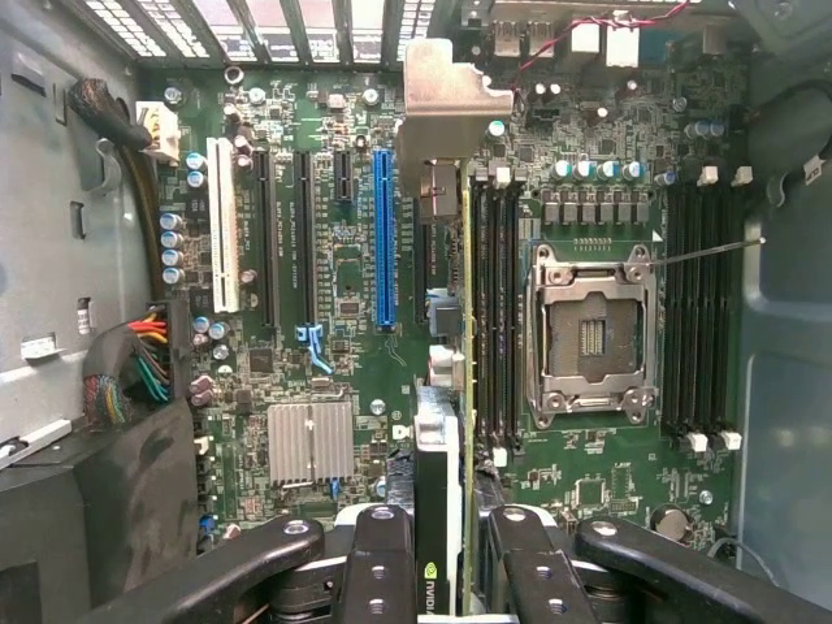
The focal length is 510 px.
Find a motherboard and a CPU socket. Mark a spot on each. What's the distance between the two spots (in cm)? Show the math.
Motherboard: at (319, 285), depth ≈ 27.3 cm
CPU socket: at (590, 311), depth ≈ 28.5 cm
Gap in the image plane ≈ 15.0 cm
Depth gap = 28.5 - 27.3 = 1.2 cm
Straight-line distance = √(gap in the image plane² + depth gap²) = √(15.0² + 1.2²) = 15.0 cm
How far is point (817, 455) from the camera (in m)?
0.250
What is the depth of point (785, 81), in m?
0.257
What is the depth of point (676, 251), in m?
0.287
